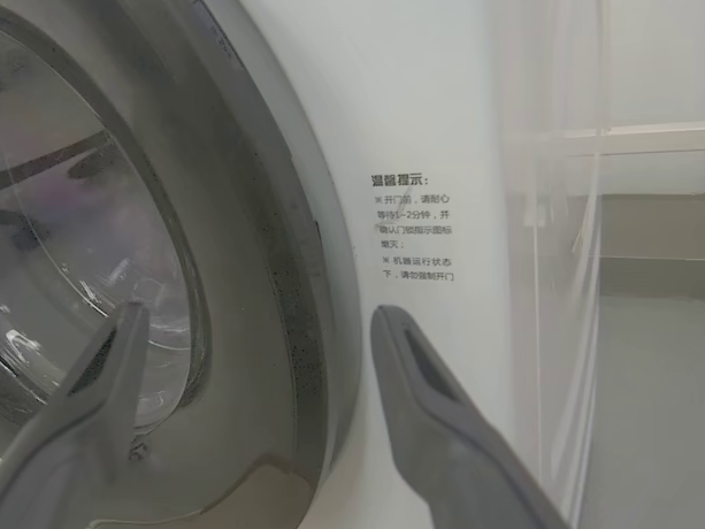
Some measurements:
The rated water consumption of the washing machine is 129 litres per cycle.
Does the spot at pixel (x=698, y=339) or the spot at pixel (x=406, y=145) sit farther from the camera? the spot at pixel (x=698, y=339)
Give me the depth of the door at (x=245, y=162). roughly 221 mm
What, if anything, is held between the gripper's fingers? Nothing.
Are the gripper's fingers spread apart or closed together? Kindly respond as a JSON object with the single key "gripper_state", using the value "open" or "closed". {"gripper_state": "open"}
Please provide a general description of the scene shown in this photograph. The photograph shows a close view of the front of a white washing machine, with part of its round, grey-rimmed door on the left and a printed notice in Chinese to the right of it. Two grey gripper fingers extend into view from the bottom edge. A plain grey surface and a pale wall are visible on the right.
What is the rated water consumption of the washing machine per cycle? 129 litres
